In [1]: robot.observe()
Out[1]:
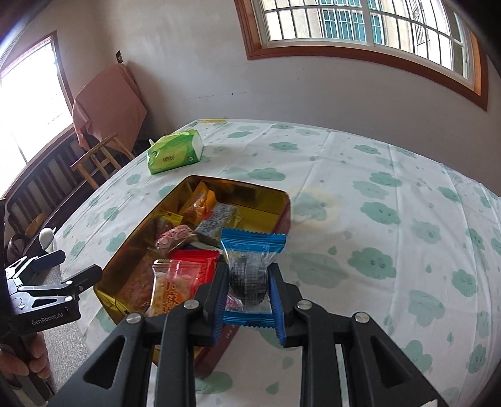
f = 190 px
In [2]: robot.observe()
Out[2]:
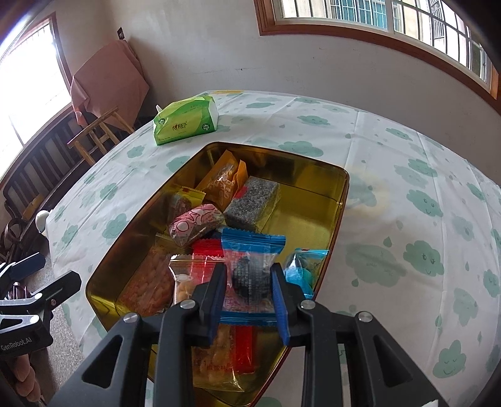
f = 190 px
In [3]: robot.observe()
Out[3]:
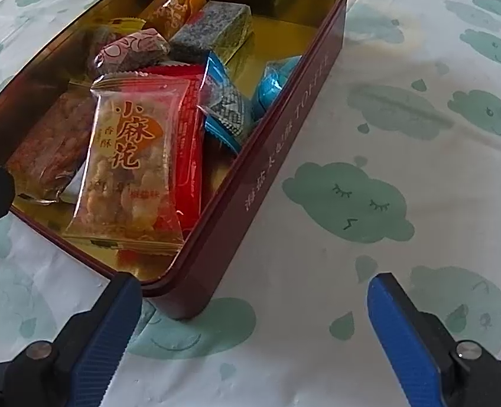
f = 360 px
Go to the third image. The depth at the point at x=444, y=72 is 9.2 inches.
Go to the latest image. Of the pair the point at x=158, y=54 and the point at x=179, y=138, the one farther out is the point at x=158, y=54.
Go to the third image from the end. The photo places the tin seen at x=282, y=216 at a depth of 8.4 inches.
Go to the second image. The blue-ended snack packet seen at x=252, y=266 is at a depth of 4.5 inches.
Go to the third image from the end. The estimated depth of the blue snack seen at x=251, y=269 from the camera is 4.4 inches.
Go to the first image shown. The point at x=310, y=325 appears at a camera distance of 2.4 inches.
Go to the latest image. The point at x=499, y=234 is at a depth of 6.6 inches.
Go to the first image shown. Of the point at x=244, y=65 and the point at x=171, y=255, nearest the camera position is the point at x=171, y=255.
